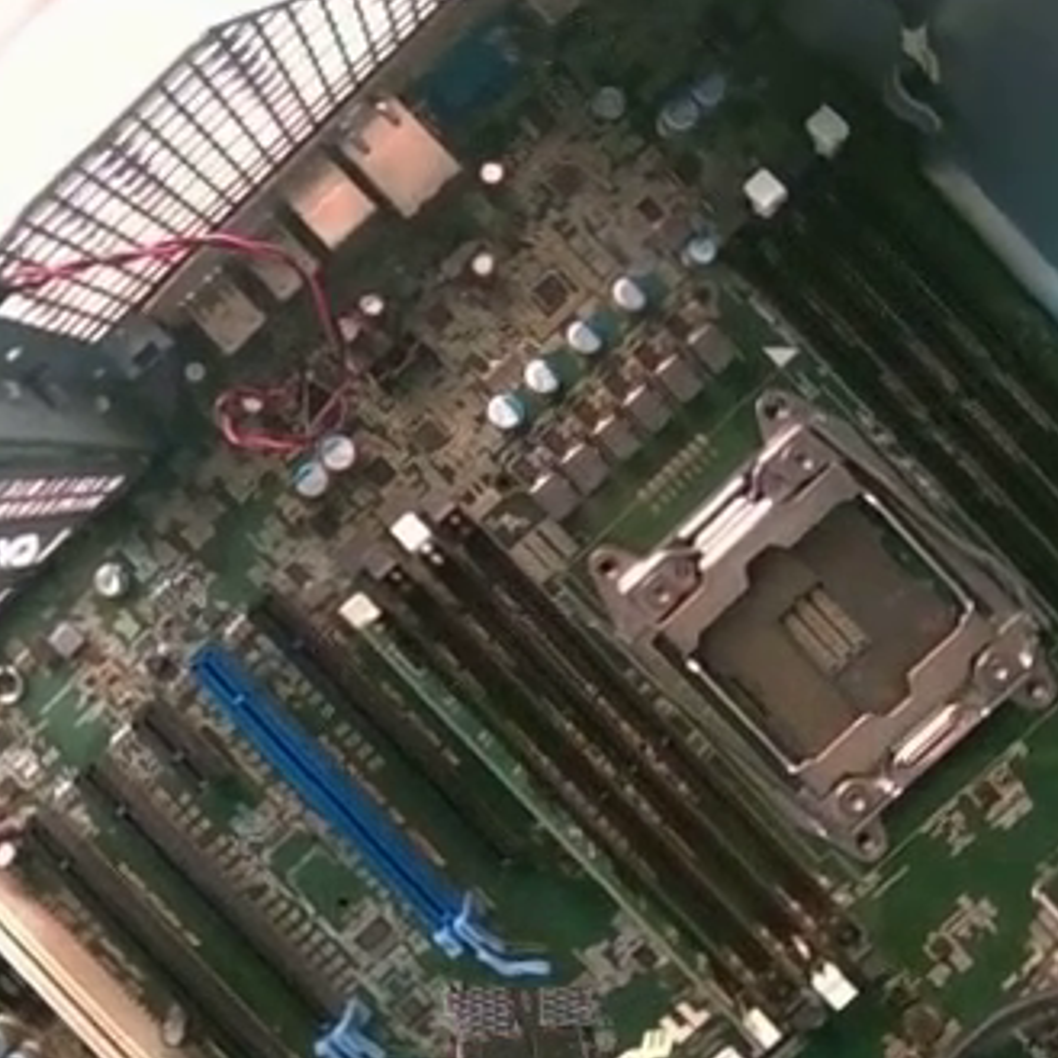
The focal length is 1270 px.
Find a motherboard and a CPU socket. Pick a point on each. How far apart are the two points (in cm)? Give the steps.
Motherboard: at (734, 651), depth ≈ 31.5 cm
CPU socket: at (821, 602), depth ≈ 31.4 cm
Offset across the image ≈ 2.5 cm
Depth offset = 31.5 - 31.4 = 0.1 cm
Distance = √(offset across the image² + depth offset²) = √(2.5² + 0.1²) = 2.5 cm
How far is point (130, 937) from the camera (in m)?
0.32
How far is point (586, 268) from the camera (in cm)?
31.5
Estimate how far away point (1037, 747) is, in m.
0.32
